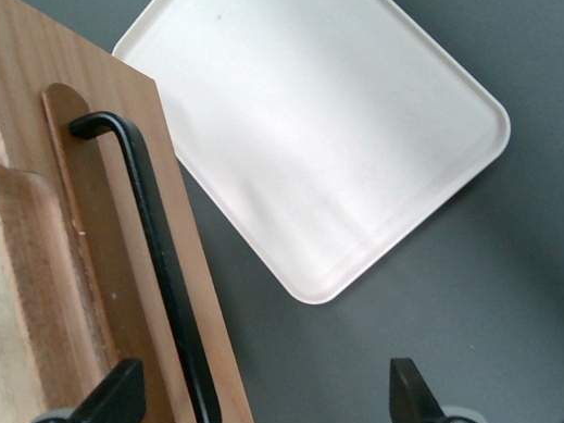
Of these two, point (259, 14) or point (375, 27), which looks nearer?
point (375, 27)

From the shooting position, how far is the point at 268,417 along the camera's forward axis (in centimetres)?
45.2

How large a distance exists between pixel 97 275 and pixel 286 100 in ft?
1.015

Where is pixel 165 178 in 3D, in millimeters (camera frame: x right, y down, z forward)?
(-79, -22, 288)

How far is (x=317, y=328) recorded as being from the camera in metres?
0.437

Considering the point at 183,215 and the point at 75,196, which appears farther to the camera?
the point at 183,215

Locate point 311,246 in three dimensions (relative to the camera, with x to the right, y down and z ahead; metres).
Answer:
(0.031, 0.036, 0.437)

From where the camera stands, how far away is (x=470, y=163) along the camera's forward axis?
39.3cm

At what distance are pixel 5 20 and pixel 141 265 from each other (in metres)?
0.130

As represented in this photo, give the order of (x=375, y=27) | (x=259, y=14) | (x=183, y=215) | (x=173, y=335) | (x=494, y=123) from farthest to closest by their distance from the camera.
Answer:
(x=259, y=14) → (x=375, y=27) → (x=494, y=123) → (x=183, y=215) → (x=173, y=335)

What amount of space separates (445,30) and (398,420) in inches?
15.01

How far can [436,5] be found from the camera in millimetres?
401

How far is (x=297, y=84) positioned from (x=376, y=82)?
8.2 cm

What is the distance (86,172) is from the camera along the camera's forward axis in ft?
0.666

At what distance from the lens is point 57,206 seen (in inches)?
7.34

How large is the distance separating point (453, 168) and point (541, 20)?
0.151 m

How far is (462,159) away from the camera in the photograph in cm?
39.5

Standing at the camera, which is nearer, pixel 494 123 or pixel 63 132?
pixel 63 132

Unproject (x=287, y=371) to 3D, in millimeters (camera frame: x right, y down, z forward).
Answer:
(6, 172, 446)

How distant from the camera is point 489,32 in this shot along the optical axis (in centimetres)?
38.9

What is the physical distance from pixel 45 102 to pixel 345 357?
0.354 meters

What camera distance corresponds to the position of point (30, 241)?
0.578 feet

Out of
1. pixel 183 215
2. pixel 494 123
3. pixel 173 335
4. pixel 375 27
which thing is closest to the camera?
pixel 173 335
